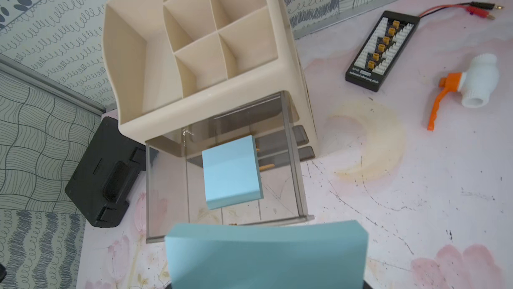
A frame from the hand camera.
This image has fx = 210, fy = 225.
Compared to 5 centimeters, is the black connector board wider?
yes
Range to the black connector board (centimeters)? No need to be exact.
40
